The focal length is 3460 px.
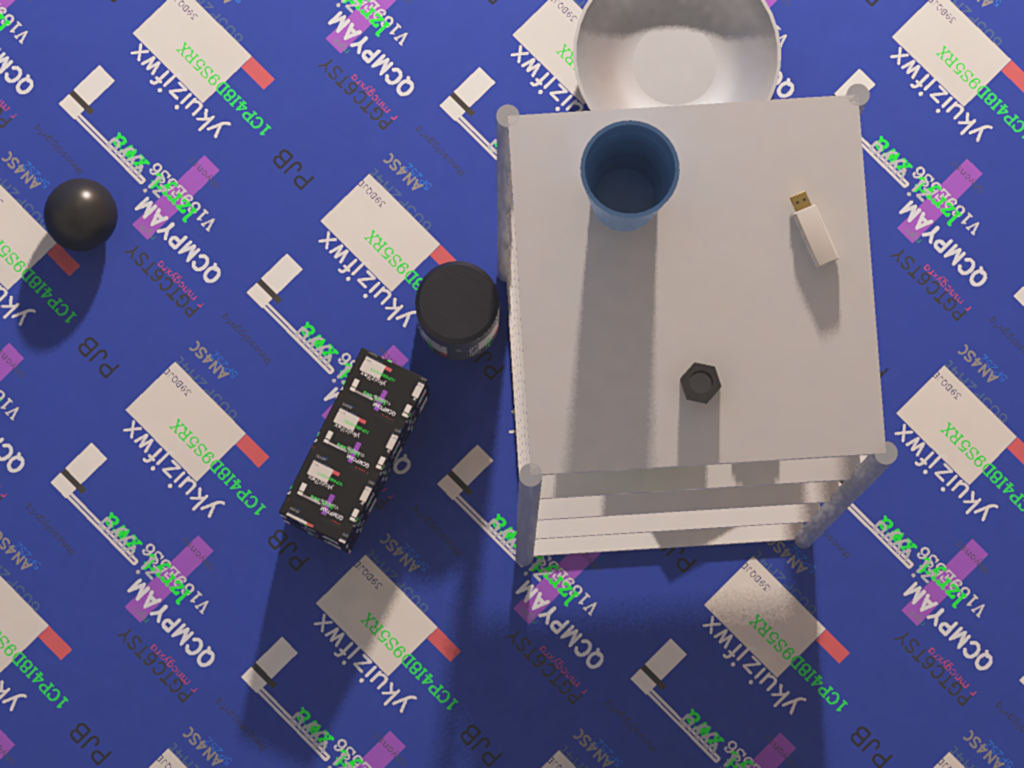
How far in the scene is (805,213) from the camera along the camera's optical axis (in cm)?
246.8

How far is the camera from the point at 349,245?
3.16 meters

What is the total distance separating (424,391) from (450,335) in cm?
6.4

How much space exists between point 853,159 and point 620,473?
1.024 feet

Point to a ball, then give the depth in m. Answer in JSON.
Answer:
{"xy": [80, 214], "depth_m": 3.093}

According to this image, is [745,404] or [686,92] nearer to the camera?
[745,404]

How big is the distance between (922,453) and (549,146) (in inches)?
30.36

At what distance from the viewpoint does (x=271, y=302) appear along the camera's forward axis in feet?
10.33

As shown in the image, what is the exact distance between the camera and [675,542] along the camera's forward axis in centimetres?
311.2

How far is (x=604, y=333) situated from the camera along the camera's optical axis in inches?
97.05

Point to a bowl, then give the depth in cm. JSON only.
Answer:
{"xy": [675, 52], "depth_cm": 317.8}

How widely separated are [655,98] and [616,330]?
743mm

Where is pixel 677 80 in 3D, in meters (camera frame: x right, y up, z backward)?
(0.152, 0.279, -3.175)

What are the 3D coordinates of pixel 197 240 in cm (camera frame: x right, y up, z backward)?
(-28.7, 13.1, -315.7)

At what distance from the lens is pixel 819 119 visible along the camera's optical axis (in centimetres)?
248.7

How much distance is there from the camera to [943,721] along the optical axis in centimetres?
310.0

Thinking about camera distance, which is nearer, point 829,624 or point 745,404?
point 745,404

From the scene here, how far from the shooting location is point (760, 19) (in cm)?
315.5
